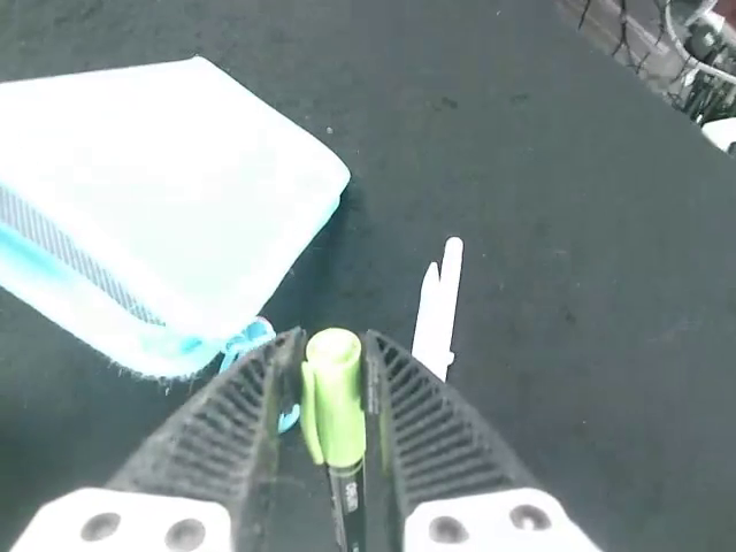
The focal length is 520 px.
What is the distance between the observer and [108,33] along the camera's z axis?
1.135ft

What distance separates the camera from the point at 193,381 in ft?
0.984

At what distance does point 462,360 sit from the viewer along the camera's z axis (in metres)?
0.334

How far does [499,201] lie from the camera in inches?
14.48

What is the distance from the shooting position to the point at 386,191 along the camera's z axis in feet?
1.162

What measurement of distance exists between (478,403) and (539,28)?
29.6 cm

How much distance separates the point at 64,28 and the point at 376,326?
28.2 cm

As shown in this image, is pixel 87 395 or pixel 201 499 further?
pixel 87 395

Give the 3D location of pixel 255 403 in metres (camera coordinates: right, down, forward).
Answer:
(-0.021, 0.026, 0.103)

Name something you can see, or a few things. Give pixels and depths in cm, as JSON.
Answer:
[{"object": "green-capped marker", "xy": [335, 420], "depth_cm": 12.9}]

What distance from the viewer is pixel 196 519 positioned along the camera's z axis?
2.91 inches

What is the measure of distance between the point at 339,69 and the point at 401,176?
0.090m

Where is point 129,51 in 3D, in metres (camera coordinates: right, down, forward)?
(-0.153, -0.145, 0.345)

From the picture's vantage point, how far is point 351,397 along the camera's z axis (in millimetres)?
128

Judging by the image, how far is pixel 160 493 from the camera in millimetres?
80

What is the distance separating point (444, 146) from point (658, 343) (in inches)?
7.95

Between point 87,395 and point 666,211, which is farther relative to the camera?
point 666,211

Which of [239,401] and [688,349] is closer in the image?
[239,401]
